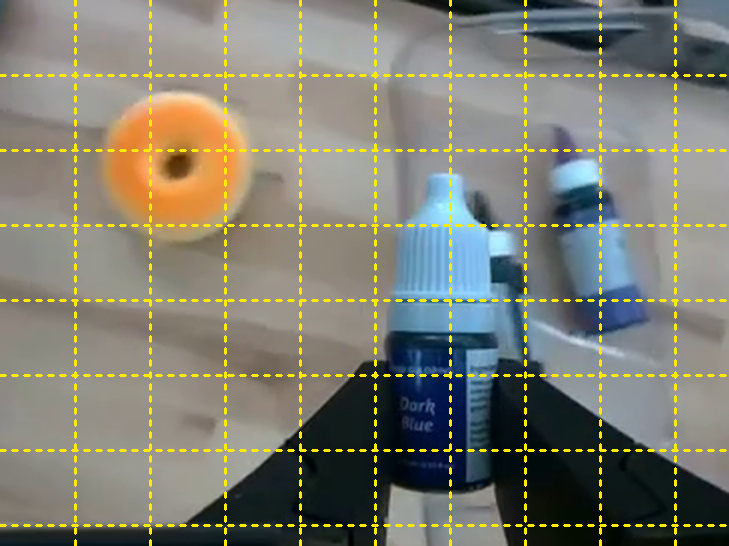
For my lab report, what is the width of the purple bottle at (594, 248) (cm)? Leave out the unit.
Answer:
3.4
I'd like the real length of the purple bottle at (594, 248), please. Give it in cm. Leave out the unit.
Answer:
12.0
